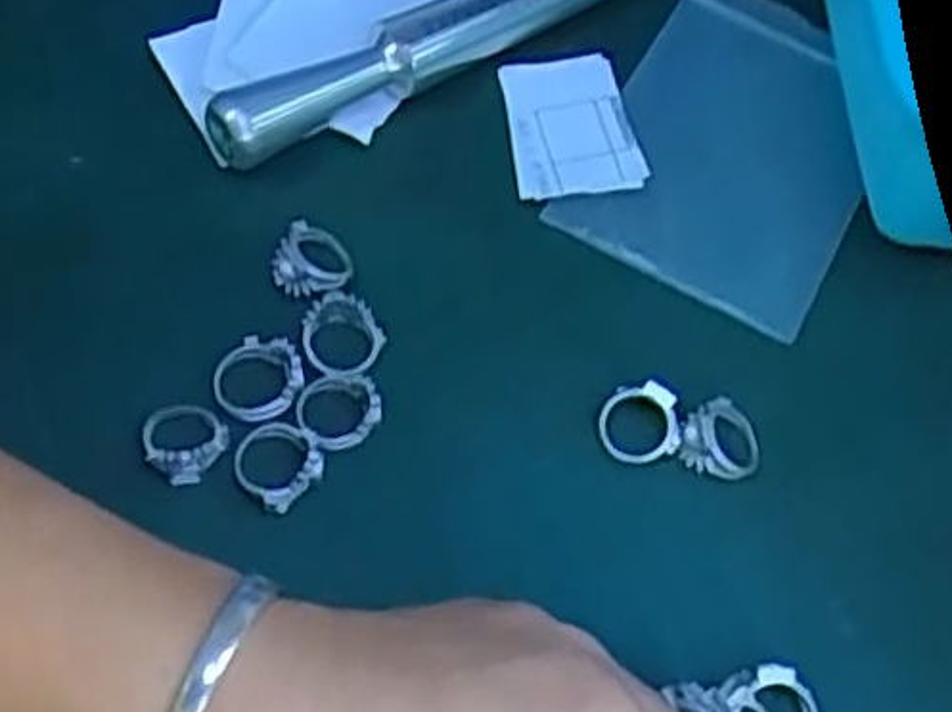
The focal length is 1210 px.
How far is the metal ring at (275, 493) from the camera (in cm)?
31.1
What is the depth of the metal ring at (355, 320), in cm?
32.9
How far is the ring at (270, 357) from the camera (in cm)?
32.2
